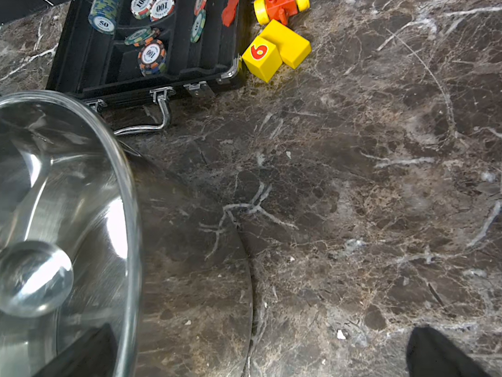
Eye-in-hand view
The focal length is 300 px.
The pot located at (28, 172) has a depth from the camera of 267 mm.
The pot located at (28, 172) is positioned to the gripper's left.
